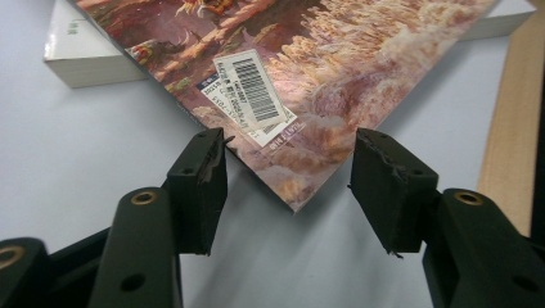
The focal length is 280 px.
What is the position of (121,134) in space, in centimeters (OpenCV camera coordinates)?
(-6.9, -0.9, 12.7)

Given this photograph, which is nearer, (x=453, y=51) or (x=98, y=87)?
(x=98, y=87)

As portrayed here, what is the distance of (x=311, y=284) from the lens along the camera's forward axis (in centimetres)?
10.2

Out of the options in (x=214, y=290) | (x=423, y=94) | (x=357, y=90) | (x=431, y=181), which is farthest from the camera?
(x=423, y=94)

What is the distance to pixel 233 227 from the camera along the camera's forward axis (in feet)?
0.363

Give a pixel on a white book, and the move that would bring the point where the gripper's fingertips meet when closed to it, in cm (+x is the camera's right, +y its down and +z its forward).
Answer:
(82,60), offset (-9.4, -4.3, 1.1)

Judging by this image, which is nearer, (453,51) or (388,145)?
(388,145)

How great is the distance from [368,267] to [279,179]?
0.166 ft

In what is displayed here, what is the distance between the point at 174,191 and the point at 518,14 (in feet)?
0.694

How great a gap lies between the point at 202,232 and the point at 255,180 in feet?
0.169

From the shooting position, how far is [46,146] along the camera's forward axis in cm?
12.2

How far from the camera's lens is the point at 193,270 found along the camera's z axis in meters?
0.103

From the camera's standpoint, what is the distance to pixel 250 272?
10.3 cm

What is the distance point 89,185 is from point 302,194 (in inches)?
3.50

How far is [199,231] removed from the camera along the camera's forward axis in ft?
0.230

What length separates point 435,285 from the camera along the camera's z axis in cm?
6.1

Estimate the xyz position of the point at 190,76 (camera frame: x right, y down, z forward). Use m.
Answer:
(-0.034, -0.033, 0.117)

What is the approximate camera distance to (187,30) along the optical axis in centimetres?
12.0
